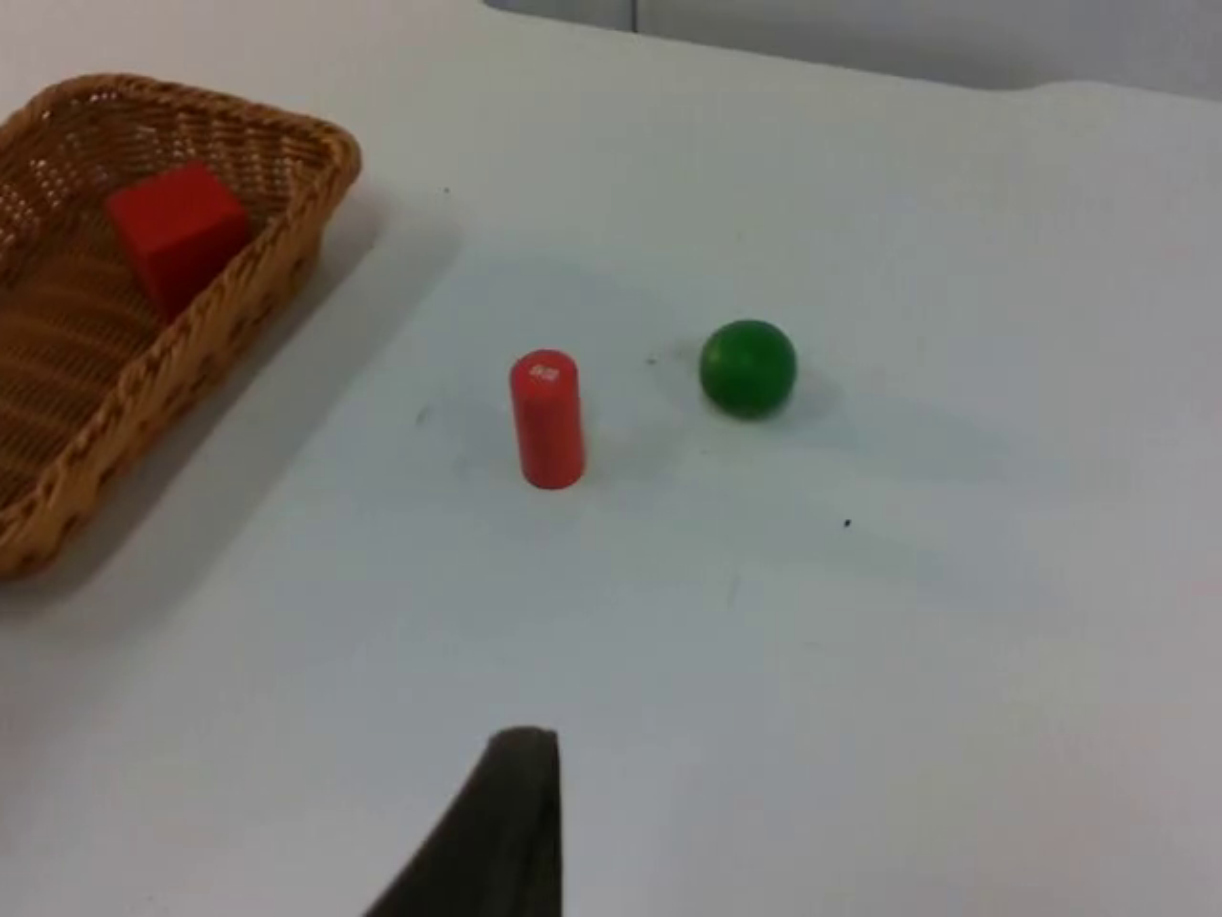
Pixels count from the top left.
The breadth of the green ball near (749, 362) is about 43 mm.
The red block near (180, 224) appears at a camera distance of 548 mm.
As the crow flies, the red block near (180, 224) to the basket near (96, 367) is 82 mm.
